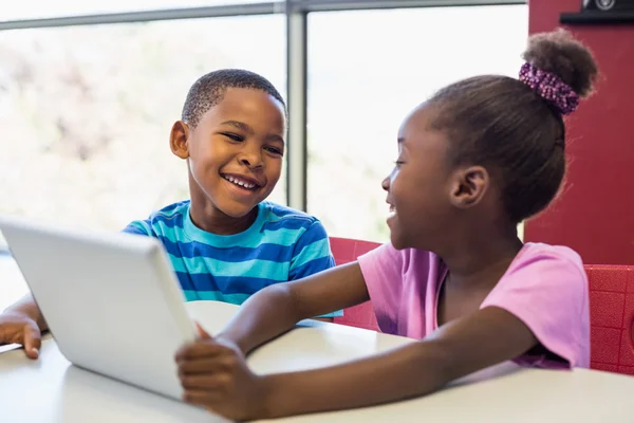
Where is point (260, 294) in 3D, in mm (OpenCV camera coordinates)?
(-83, 122, 1003)

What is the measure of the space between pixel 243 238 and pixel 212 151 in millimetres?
187

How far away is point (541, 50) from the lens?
0.98 m

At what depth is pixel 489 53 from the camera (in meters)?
2.36

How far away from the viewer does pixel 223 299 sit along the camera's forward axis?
4.49 ft

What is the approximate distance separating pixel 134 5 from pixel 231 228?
181 centimetres

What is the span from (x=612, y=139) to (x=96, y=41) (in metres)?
2.27

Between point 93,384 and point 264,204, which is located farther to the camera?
point 264,204

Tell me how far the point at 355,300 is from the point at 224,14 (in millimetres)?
1911

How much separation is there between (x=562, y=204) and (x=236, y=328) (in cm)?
133

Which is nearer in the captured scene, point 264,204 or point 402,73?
point 264,204

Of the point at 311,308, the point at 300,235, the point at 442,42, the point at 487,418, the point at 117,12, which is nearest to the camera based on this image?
the point at 487,418

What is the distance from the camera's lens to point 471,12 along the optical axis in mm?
2365

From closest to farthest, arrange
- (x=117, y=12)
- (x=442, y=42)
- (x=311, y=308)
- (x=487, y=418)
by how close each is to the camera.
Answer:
(x=487, y=418) < (x=311, y=308) < (x=442, y=42) < (x=117, y=12)

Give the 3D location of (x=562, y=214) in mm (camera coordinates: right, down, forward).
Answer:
(701, 8, 1948)

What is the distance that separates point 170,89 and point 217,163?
1.73 meters

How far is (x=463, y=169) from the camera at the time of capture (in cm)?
92

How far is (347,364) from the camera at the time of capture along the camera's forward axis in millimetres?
730

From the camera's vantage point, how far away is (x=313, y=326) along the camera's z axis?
3.30 feet

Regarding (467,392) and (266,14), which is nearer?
(467,392)

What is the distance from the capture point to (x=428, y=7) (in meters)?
2.43

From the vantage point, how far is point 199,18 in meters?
2.78

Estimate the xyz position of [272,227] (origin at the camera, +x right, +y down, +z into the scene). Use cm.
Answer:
(-9, 3, 140)
